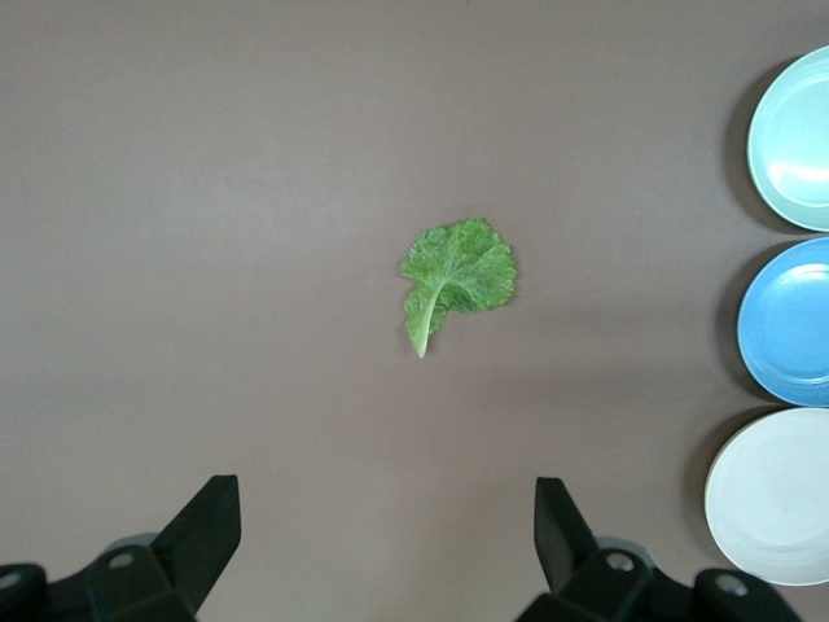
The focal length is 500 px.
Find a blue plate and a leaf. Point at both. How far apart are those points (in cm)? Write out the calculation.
Blue plate: at (784, 310), depth: about 58.4 cm
Leaf: at (459, 264), depth: about 58.8 cm
Gap in the image plane: about 38.6 cm
Depth gap = 58.8 - 58.4 = 0.4 cm
Straight-line distance = sqrt(gap in the image plane^2 + depth gap^2) = sqrt(38.6^2 + 0.4^2) = 38.6 cm
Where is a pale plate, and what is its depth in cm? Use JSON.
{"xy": [767, 489], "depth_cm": 61.4}
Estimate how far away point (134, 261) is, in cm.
61.6
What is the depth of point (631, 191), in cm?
58.3
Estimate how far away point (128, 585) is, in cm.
9.9
